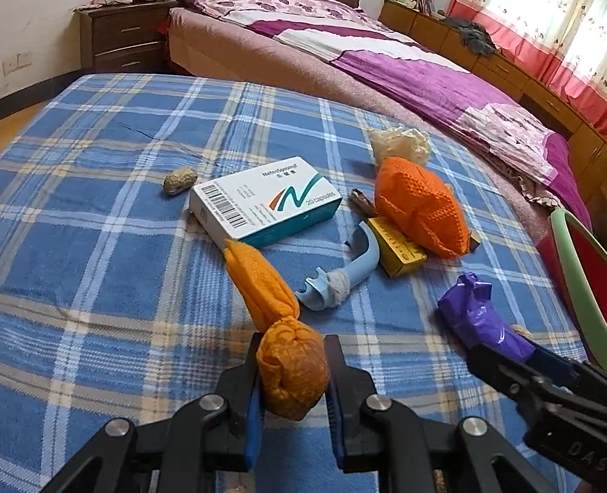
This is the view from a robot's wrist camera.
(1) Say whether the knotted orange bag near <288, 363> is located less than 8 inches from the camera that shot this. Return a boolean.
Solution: true
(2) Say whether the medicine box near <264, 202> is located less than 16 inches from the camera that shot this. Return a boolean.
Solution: true
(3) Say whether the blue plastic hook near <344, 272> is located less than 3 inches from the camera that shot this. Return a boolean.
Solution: false
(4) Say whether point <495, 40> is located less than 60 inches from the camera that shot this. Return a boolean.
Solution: false
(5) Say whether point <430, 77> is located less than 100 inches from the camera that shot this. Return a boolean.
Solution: true
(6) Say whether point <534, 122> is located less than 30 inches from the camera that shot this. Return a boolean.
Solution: false
